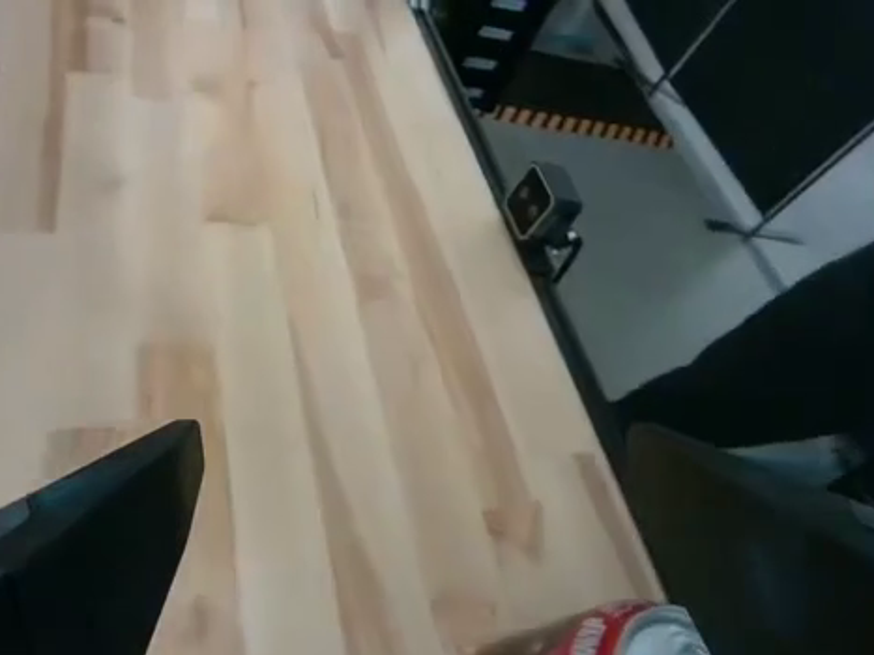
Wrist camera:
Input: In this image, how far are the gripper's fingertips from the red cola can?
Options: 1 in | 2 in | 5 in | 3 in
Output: 5 in
